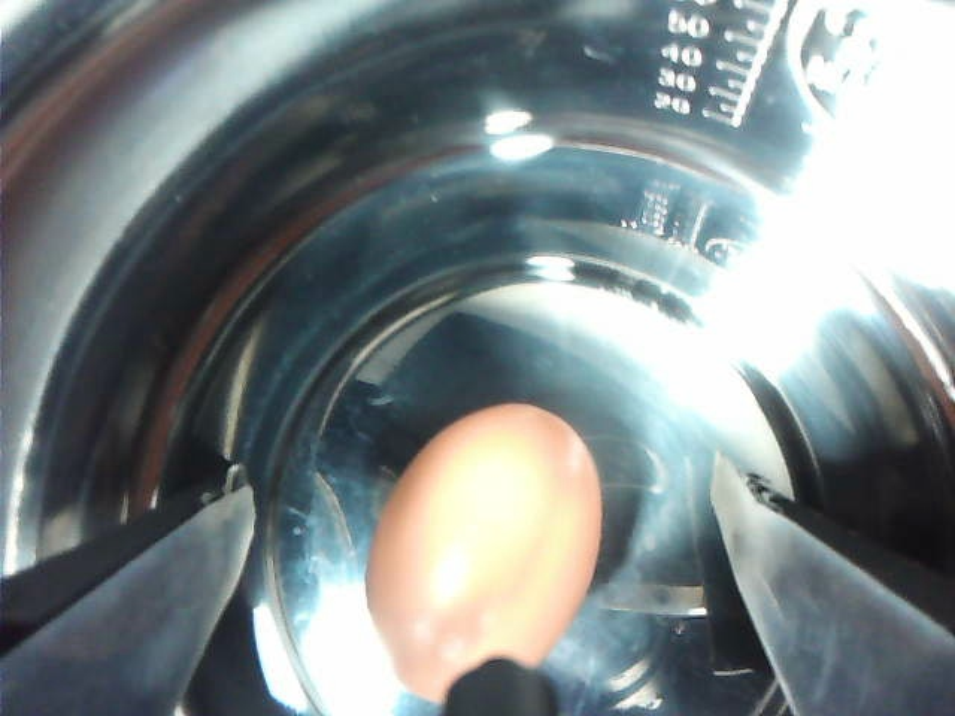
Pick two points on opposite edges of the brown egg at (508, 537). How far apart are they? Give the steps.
Actual size ~ 4.7 cm
Edges: (368, 593), (602, 500)
Apparent size = sqrt((602 - 368)**2 + (593 - 500)**2) = 252 px
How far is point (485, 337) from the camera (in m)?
0.171
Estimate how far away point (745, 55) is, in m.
0.106
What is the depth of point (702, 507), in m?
0.156
